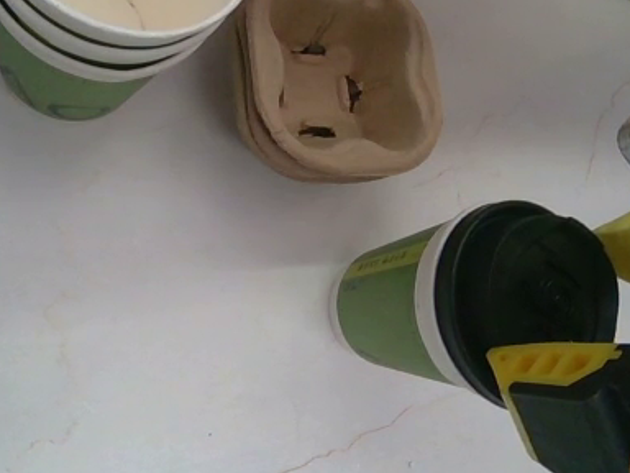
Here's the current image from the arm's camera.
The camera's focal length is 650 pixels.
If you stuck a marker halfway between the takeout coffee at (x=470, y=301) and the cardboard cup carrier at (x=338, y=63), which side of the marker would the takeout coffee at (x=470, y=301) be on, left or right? Right.
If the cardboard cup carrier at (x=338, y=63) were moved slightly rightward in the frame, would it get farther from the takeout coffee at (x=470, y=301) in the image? No.
